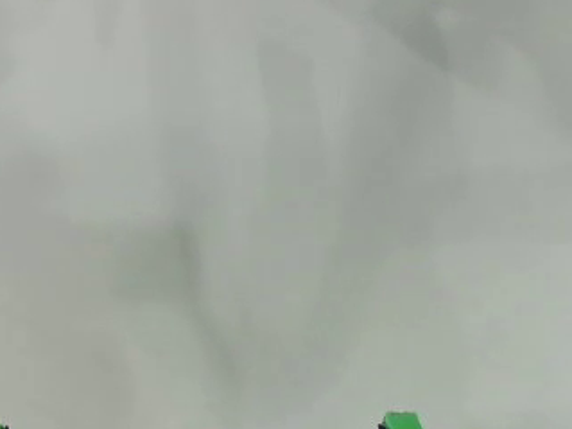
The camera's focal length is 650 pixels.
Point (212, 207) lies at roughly 269 millimetres from the camera.
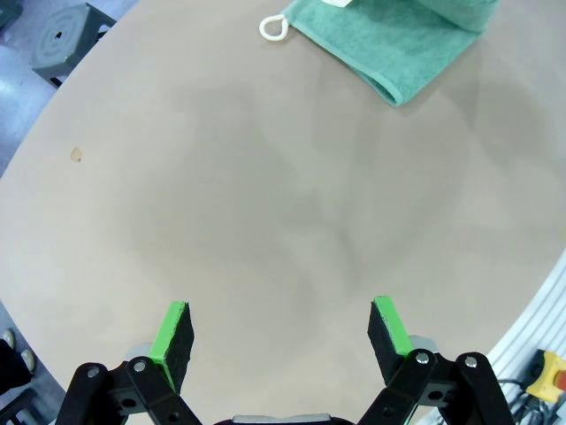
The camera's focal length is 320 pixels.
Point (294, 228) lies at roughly 300 millimetres from the camera.
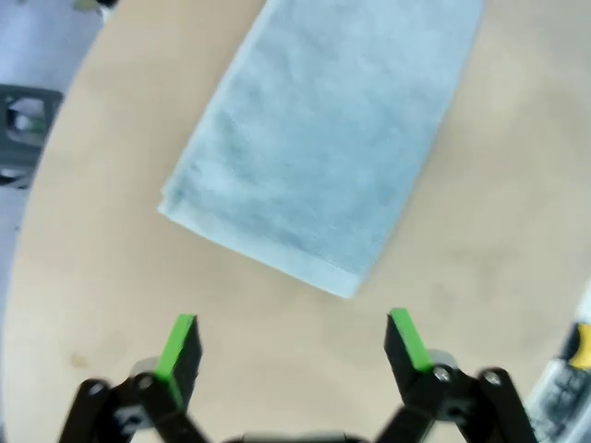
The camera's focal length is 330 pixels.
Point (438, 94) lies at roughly 249 millimetres from the camera.
